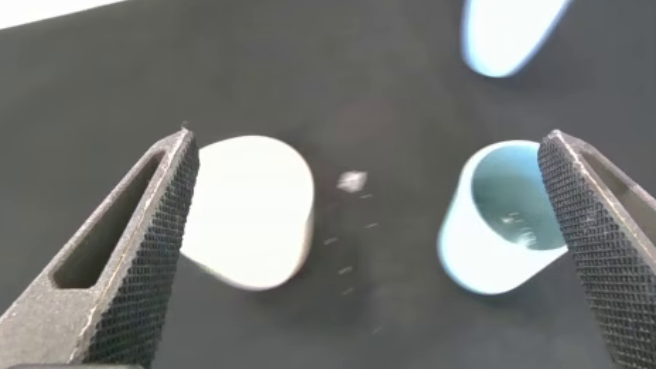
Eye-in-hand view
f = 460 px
[request] Checking: how far is the spot at pixel (349, 177) from the cream-white cup near (248, 211)? Reply in plain English.
[reply] Around 4.7 in, point to point.
[request] Find the distance between the cream-white cup near (248, 211) and the camera. Reply in plain English.
[reply] It's 11.0 in away.
[request] Would you say the spot at pixel (410, 208) or the spot at pixel (280, 79) is farther from the camera? Reply in plain English.
[reply] The farther one is the spot at pixel (280, 79).
[request] Where along the depth axis is the spot at pixel (543, 347), counting from the camera? Reply in plain English.
[reply] That's 12.0 in.
[request] Need depth of the spot at pixel (198, 88) from the camera. Reply in plain English.
[reply] The camera is 16.9 in from the spot at pixel (198, 88).
[request] Estimate the camera's range to the spot at pixel (349, 177). Reply in plain English.
[reply] Around 14.8 in.
